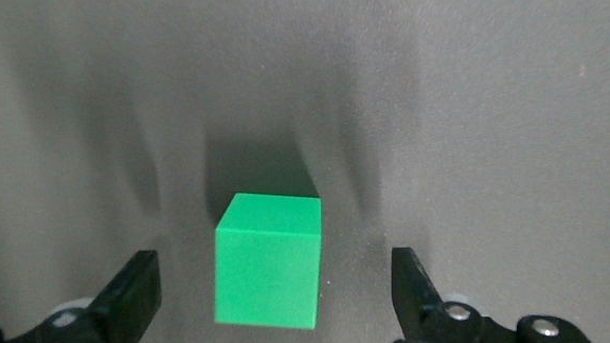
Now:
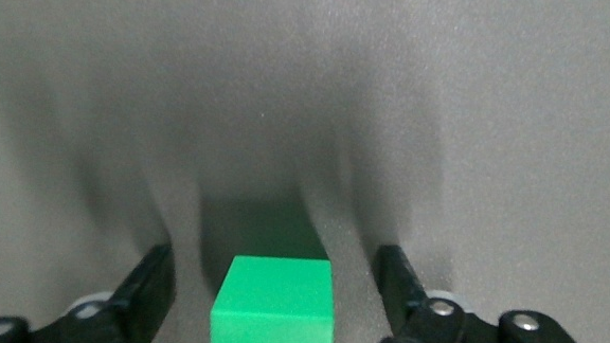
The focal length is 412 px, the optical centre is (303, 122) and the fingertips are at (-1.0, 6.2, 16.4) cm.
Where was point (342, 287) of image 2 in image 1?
[330, 222]
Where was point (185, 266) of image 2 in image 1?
[192, 202]
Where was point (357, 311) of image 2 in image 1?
[343, 244]
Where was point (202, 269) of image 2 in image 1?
[207, 204]
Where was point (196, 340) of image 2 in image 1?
[201, 268]
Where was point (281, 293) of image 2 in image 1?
[277, 218]
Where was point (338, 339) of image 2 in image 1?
[326, 269]
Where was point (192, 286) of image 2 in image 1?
[198, 220]
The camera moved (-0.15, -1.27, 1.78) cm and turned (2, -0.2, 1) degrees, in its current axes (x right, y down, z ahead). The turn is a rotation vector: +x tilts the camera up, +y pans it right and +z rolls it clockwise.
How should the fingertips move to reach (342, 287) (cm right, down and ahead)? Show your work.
In image 1: (330, 222)
Lens distortion: small
Corrected for the turn = (330, 222) rotated by (-2, 0.2, -1) degrees = (334, 237)
Disparity in y = 237 - 287 = -50 px
Pixels from centre = 237 - 122 = 115 px
Depth = (focal length · move down - pixels from centre · move ahead) / disparity = (412 · (-1.27) - 115 · 1.78) / (-50) = (-523.24 - 204.7) / (-50) = -727.94 / (-50) = 14.6 cm
Right of the camera = (x - centre x) · depth / focal length = (342 - 303) · 14.6 / 412 = 1.4 cm
Down from the camera = (y - centre y) · depth / focal length = (287 - 122) · 14.6 / 412 = 5.8 cm
From the fingertips = (right, down, depth) - fingertips = (1.4, 5.8, 14.6) - (-1.0, 6.2, 16.4) = (2.4, -0.4, -1.8) cm
Between the fingers? maybe
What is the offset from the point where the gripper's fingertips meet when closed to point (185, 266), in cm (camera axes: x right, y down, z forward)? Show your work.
In image 1: (192, 202)
Lens distortion: small
Corrected for the turn = (192, 202) rotated by (-2, 0.2, -1) degrees = (194, 219)
Disparity in y = 219 - 266 = -47 px
Pixels from centre = 219 - 122 = 97 px
Depth = (focal length · move down - pixels from centre · move ahead) / disparity = (412 · (-1.27) - 97 · 1.78) / (-47) = (-523.24 - 172.66) / (-47) = -695.9 / (-47) = 14.8 cm
Right of the camera = (x - centre x) · depth / focal length = (185 - 303) · 14.8 / 412 = -4.2 cm
Down from the camera = (y - centre y) · depth / focal length = (266 - 122) · 14.8 / 412 = 5.2 cm
From the fingertips = (right, down, depth) - fingertips = (-4.2, 5.2, 14.8) - (-1.0, 6.2, 16.4) = (-3.2, -1.0, -1.6) cm
Between the fingers? maybe
